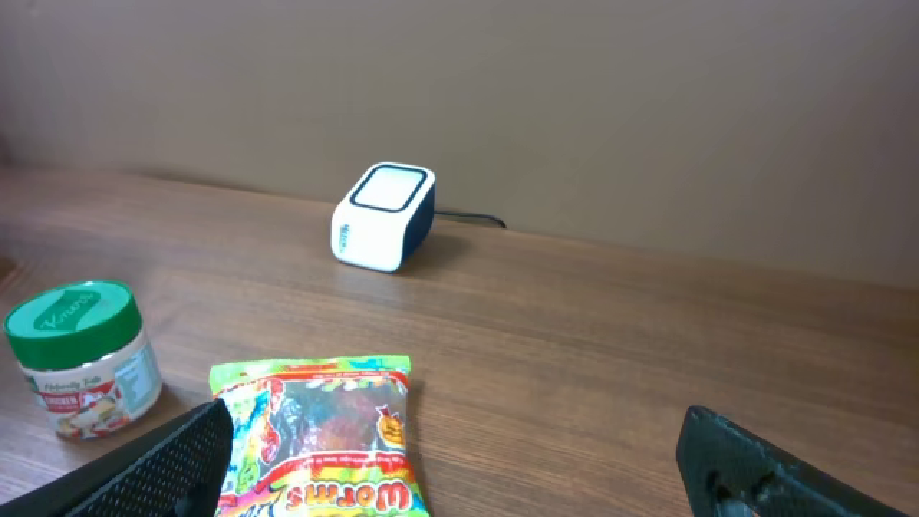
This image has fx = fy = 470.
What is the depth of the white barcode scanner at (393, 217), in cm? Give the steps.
Physical size ~ 11.1 cm
Edges: (337, 206), (432, 225)
Size in pixels = sqrt((432 - 337)**2 + (225 - 206)**2) = 97 px
Depth = focal length * physical size / size in pixels = 470 * 11.1 / 97 = 53.8 cm
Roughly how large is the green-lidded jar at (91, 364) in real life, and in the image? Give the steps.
Physical size ~ 10.0 cm
Edges: (57, 287), (119, 427)
Size in pixels = sqrt((119 - 57)**2 + (427 - 287)**2) = 153 px
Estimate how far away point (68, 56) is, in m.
0.703
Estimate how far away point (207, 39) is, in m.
0.629
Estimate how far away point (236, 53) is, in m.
0.628
